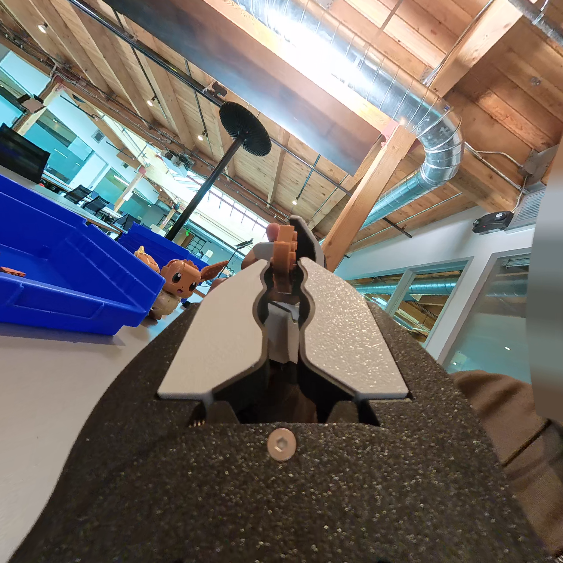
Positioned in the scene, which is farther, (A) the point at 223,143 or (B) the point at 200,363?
(A) the point at 223,143

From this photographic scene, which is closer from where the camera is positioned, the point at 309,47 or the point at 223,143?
the point at 309,47

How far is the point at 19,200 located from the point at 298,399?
542 mm

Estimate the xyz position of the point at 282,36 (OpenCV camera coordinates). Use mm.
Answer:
(8, -1744, 1709)

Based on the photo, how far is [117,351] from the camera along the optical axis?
0.32 metres

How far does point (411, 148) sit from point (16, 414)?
278.9 centimetres

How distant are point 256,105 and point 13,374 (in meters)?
2.53

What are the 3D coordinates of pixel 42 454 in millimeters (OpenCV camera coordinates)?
(-151, 109, 156)

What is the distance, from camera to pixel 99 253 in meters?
0.43

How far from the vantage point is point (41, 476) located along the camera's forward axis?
145mm

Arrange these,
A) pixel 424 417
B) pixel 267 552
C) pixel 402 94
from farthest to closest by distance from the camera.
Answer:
pixel 402 94 → pixel 424 417 → pixel 267 552

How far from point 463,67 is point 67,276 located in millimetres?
2519

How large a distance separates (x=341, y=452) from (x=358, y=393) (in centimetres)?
1.7

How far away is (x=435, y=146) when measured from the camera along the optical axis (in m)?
1.78

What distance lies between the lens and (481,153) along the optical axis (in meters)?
2.13

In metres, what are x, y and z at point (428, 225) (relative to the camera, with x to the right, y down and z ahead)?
(2.082, -0.795, 3.417)

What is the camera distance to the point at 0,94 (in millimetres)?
4946

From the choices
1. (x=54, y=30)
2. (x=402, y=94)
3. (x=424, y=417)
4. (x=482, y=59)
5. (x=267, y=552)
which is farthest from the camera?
(x=54, y=30)

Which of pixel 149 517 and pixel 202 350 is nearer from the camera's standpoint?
pixel 149 517

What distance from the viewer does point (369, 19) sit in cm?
202.1

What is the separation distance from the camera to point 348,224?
1.96 m

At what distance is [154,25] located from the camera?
6.778ft

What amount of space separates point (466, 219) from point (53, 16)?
23.898 feet
